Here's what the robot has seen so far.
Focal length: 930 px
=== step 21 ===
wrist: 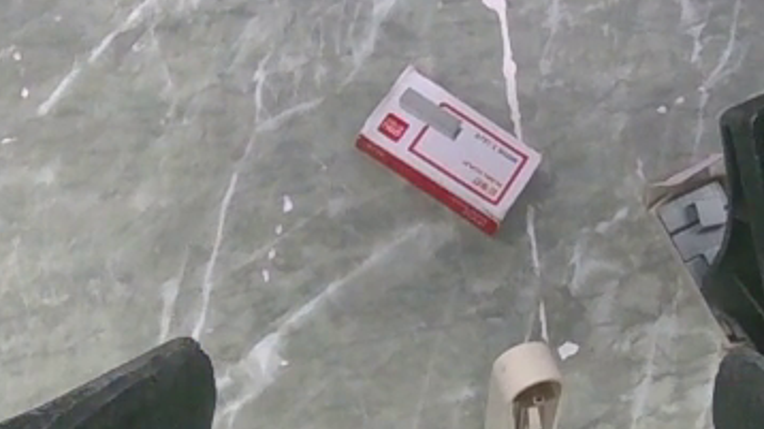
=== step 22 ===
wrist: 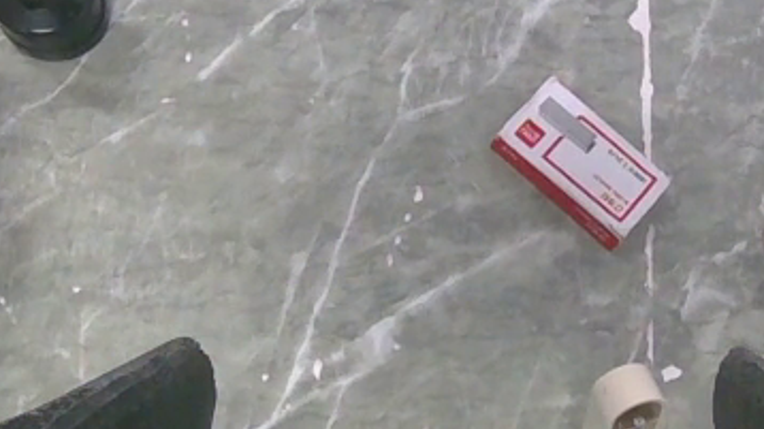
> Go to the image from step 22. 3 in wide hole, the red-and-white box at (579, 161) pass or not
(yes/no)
Yes
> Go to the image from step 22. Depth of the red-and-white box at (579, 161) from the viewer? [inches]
About 15.2 in
